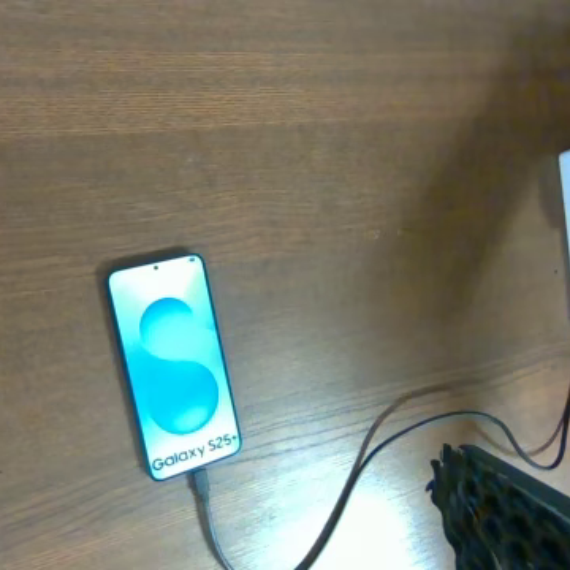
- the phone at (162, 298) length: 6 inches
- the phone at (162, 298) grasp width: 3 inches
